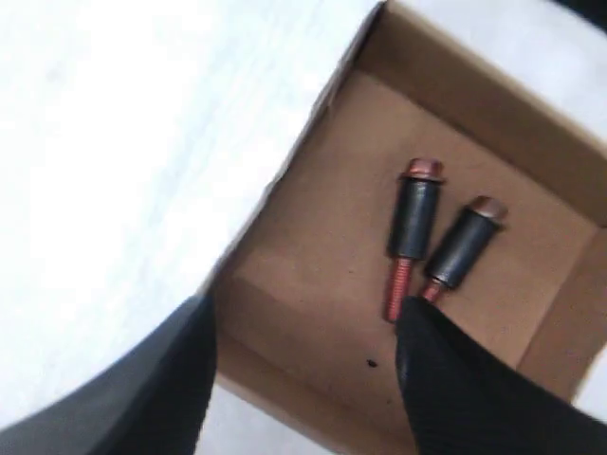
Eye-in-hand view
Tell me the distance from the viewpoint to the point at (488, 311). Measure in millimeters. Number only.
285

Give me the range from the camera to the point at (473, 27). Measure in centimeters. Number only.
26.3

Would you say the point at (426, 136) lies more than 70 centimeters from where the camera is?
No.

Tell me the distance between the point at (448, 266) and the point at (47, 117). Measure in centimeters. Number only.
23.5

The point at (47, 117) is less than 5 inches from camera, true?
No.

